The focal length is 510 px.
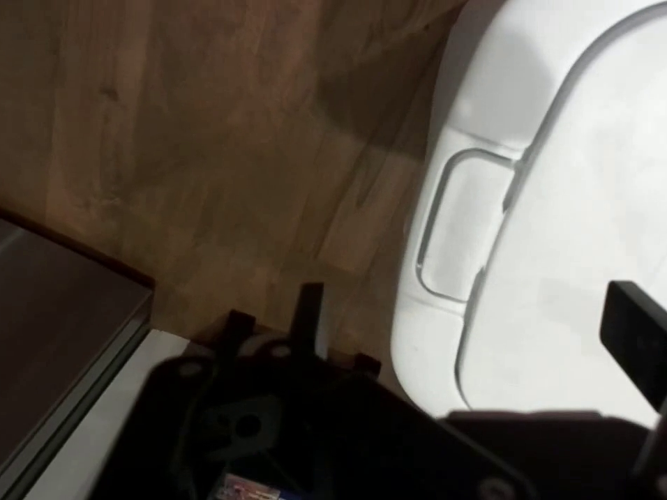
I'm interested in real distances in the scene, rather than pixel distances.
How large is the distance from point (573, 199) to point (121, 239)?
95.4 centimetres

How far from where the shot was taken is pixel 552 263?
268mm

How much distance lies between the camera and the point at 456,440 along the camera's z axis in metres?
0.078

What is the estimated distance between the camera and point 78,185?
993 mm

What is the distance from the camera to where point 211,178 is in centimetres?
94.3

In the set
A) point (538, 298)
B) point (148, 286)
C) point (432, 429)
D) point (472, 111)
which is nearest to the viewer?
point (432, 429)

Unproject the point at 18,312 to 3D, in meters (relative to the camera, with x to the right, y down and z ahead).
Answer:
(-0.517, 0.103, 0.887)

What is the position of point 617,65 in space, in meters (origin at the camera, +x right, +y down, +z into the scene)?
(0.123, -0.081, 0.215)

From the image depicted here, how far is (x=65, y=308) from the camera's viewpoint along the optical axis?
0.924 m

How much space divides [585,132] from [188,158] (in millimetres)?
801

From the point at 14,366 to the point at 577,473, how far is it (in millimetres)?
911

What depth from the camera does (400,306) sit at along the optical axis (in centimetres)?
32.9

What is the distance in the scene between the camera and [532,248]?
10.48 inches

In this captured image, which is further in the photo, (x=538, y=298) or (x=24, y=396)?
(x=24, y=396)

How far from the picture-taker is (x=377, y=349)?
1.075 m

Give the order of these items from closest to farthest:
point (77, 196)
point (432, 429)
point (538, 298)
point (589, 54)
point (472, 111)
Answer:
point (432, 429), point (589, 54), point (472, 111), point (538, 298), point (77, 196)

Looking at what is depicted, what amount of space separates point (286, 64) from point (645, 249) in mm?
682

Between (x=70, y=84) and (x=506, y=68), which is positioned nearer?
(x=506, y=68)

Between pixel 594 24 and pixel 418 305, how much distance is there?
0.179 metres

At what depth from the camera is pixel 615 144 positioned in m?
0.229

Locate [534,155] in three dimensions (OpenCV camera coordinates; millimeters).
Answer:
(97, -46, 241)

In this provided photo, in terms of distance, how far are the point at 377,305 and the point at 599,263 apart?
0.766 metres

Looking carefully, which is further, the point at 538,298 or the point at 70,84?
the point at 70,84
